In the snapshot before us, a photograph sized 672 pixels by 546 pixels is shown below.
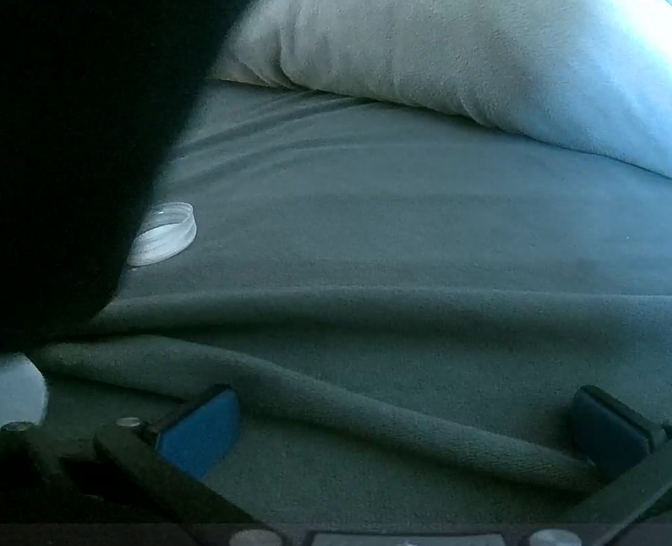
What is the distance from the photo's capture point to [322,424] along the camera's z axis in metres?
0.12

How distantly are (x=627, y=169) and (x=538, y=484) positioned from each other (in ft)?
0.67

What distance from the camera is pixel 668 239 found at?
0.605ft

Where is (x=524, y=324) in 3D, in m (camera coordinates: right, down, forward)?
(0.052, 0.014, 0.135)

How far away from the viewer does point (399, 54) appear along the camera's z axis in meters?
0.32

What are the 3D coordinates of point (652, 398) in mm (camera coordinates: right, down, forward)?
(82, 34, 113)

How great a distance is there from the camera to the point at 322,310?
148 mm

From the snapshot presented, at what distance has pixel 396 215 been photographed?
215 millimetres

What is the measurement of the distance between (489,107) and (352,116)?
0.09 meters

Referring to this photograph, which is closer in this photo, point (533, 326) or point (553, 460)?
point (553, 460)

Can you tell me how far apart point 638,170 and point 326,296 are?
199 millimetres

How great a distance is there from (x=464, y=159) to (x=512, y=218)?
61mm

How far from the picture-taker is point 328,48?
1.126ft

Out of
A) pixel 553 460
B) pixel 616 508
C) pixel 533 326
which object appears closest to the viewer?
pixel 616 508

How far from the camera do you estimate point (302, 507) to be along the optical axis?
0.364 ft

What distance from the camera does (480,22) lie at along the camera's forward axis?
279mm

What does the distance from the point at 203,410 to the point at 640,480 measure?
9.0 cm

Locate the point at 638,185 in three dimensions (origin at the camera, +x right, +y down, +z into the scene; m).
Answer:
(0.152, -0.045, 0.225)

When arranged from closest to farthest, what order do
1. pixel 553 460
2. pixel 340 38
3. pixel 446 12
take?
pixel 553 460 → pixel 446 12 → pixel 340 38

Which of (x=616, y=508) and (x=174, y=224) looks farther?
(x=174, y=224)

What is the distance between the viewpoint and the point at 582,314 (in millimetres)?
131

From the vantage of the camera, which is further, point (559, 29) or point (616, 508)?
point (559, 29)
